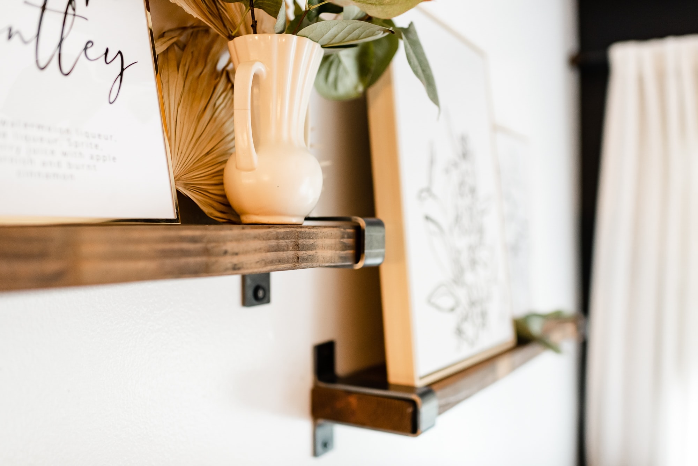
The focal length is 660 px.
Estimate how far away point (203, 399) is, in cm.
79.1
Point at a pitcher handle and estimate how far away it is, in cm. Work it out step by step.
Position in the image: (245, 114)
Endpoints: (243, 170), (246, 61)
Apparent size = √((246 - 243)² + (170 - 61)²) = 109 px
Real size ≈ 10.9 cm
Depth = focal length · real size / apparent size = 660 · 10.9 / 109 = 66.0 cm
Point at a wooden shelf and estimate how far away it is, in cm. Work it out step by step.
Position in the image: (411, 401)
Endpoints: (313, 412), (579, 334)
Apparent size = √((579 - 313)² + (412 - 334)²) = 277 px
Real size ≈ 39.3 cm
Depth = focal length · real size / apparent size = 660 · 39.3 / 277 = 93.6 cm
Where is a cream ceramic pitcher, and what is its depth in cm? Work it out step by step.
Position in the image: (272, 129)
Endpoints: (272, 222), (273, 34)
Apparent size = √((273 - 272)² + (222 - 34)²) = 188 px
Real size ≈ 19.6 cm
Depth = focal length · real size / apparent size = 660 · 19.6 / 188 = 68.8 cm
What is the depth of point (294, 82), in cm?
70.6
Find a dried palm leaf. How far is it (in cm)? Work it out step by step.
Position in the image: (198, 116)
Endpoints: (187, 28), (212, 217)
Apparent size = √((212 - 187)² + (217 - 28)²) = 191 px
Real size ≈ 21.2 cm
Depth = focal length · real size / apparent size = 660 · 21.2 / 191 = 73.3 cm
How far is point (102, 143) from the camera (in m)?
0.617
